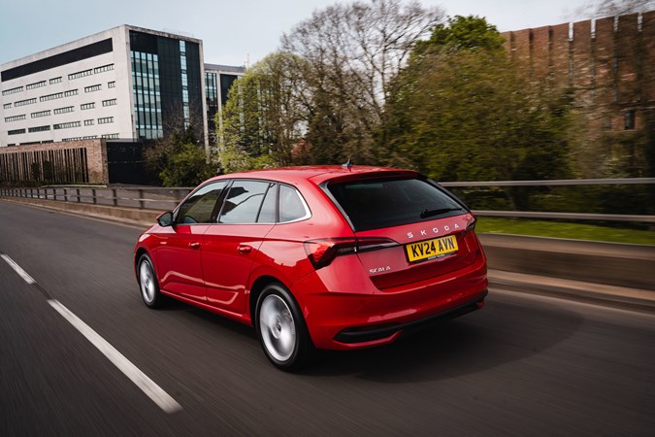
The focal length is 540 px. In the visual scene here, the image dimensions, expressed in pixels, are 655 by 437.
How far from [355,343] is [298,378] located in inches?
22.9

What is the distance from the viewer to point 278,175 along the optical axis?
4570 millimetres

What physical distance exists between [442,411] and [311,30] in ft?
84.2

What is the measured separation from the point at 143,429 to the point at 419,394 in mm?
1742

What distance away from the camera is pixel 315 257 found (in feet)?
12.4

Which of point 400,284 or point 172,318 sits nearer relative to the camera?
point 400,284

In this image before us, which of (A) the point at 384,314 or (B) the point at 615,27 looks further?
(B) the point at 615,27

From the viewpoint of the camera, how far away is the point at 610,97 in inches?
478

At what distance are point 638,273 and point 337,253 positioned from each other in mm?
3762

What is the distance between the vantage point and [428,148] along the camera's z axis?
55.4 ft

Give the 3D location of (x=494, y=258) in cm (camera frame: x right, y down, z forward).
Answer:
(224, 54, 731)

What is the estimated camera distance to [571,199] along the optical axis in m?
7.61

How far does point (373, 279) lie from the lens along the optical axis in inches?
146

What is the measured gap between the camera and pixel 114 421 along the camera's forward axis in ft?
11.1

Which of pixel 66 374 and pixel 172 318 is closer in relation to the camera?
pixel 66 374

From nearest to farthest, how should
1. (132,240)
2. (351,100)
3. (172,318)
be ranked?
(172,318) < (132,240) < (351,100)

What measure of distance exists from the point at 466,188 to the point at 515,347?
4.45 m

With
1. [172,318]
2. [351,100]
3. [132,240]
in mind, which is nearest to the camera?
[172,318]

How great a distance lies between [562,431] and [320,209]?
6.81 ft

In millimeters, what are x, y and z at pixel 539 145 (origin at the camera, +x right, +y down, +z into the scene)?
(5415, -1875, 13914)

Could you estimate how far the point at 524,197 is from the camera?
802cm

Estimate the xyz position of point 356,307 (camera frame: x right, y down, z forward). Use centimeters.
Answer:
(20, 60, 368)

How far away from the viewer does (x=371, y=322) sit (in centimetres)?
369
